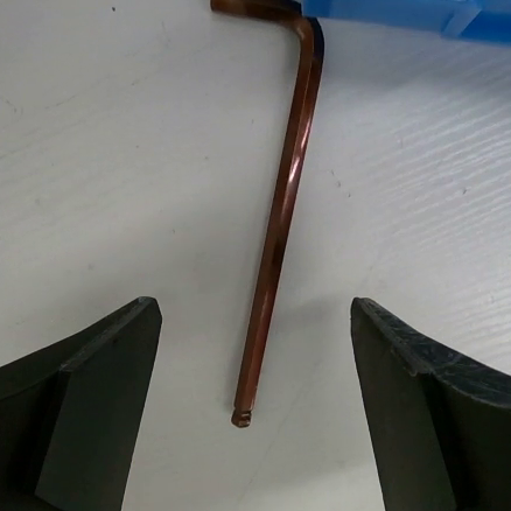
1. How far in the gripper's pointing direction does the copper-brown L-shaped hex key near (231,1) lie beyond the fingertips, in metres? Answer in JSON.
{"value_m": 0.078}
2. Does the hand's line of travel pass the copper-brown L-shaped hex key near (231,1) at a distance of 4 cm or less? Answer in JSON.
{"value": false}
